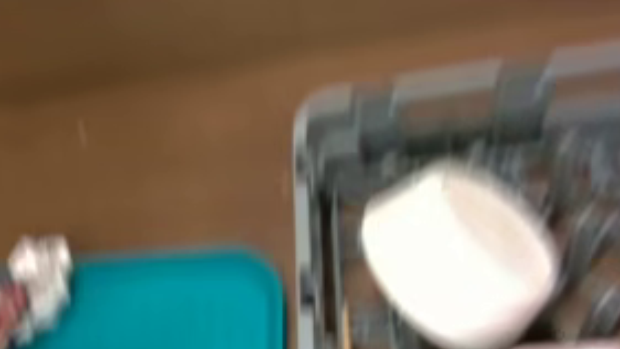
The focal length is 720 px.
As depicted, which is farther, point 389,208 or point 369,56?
point 369,56

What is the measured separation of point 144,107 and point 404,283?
376 mm

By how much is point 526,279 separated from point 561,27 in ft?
0.988

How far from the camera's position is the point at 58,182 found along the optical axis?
0.670 meters

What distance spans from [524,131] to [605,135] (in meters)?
0.054

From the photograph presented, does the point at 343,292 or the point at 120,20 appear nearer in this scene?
the point at 343,292

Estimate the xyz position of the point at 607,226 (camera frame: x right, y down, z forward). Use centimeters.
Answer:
(19.3, 3.6, 52.4)

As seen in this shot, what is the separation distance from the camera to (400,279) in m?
0.426

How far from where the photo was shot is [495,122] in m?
0.537

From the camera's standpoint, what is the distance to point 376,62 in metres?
0.673

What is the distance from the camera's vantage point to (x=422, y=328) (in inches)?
16.46

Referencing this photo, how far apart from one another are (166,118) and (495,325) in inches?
15.21

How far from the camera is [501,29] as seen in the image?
2.178ft

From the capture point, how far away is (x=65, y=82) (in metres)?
0.741

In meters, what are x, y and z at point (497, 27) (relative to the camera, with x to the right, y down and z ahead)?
(0.154, -0.124, 0.667)

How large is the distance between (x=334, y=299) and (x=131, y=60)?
0.342 m

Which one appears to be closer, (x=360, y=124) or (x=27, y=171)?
(x=360, y=124)

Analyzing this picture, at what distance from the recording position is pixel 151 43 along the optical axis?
0.694 m

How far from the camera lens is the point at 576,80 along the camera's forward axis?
510 millimetres

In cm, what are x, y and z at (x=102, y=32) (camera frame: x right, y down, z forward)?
(-20.1, -13.9, 68.3)

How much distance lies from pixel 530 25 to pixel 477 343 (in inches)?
13.18

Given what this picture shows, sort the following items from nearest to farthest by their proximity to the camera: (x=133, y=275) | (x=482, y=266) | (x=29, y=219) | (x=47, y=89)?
(x=482, y=266) → (x=133, y=275) → (x=29, y=219) → (x=47, y=89)

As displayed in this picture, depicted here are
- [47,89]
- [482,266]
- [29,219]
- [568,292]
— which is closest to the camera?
[482,266]
